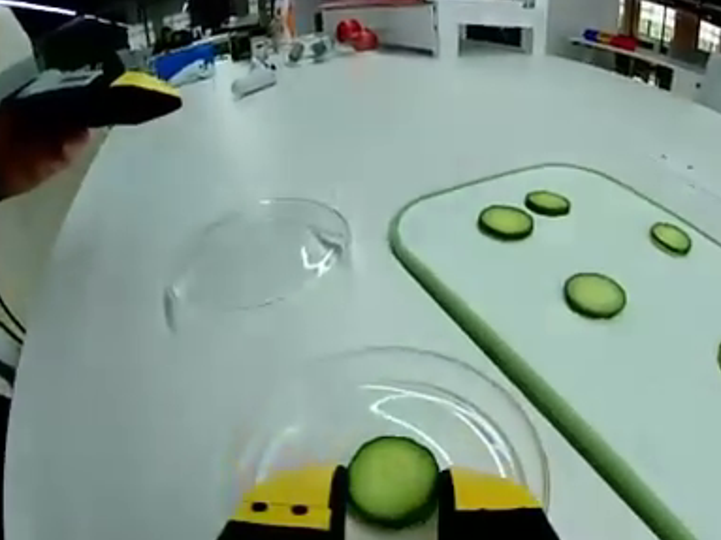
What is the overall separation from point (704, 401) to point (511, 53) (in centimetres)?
109.1

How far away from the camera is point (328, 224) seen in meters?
0.256

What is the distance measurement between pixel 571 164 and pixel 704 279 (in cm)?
17.1

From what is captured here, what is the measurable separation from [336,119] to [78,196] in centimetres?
32.2

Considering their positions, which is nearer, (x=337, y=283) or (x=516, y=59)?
(x=337, y=283)

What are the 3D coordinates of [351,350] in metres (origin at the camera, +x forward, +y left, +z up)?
(0.172, 0.004, -0.035)

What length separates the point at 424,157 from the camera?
1.091 feet

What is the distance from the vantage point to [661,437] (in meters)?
0.110

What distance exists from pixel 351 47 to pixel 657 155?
34.09 inches

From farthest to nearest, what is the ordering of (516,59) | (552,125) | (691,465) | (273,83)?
(516,59) > (273,83) > (552,125) > (691,465)

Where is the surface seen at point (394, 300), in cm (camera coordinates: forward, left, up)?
(19.5, -1.7, -1.5)

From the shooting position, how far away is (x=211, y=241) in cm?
25.4

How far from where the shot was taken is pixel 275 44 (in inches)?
41.05

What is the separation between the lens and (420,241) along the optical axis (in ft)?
0.729

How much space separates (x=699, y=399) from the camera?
117 mm

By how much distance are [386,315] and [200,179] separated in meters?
0.248

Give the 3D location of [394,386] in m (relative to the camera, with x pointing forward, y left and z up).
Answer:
(0.155, -0.013, -0.047)

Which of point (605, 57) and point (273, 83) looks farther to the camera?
point (605, 57)

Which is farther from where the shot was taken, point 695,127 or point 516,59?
point 516,59

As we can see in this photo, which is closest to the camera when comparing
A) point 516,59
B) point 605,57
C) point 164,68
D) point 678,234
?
point 678,234

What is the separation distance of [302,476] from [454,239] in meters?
0.163

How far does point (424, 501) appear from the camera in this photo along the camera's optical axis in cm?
10.9

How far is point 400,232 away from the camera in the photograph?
232 mm
